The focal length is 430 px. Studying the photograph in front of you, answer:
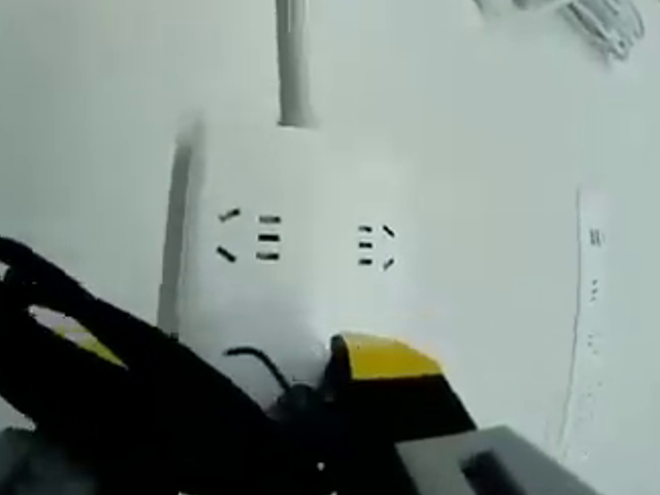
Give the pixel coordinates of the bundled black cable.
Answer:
(98,368)

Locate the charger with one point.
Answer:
[305,414]

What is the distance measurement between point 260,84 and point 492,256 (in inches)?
6.47

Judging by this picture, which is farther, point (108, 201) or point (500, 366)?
point (500, 366)

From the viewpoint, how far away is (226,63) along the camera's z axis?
0.176 metres

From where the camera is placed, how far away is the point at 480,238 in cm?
24.0

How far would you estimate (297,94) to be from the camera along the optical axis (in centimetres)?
19.1

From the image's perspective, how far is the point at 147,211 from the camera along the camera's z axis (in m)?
0.160

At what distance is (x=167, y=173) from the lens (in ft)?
0.537

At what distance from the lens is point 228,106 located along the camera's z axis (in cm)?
17.5

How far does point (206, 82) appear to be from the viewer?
0.563ft

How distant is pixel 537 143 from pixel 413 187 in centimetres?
12.4

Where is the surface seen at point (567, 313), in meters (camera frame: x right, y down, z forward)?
(0.176, 0.057, 0.281)

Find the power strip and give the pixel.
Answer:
(271, 226)

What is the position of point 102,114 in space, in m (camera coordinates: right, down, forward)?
(-0.093, -0.052, 0.151)

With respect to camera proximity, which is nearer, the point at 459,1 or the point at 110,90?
the point at 110,90

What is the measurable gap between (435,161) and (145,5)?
6.68 inches

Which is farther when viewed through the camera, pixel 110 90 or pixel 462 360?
pixel 462 360

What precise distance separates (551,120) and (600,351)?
0.197 meters

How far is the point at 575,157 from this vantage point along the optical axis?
297 millimetres
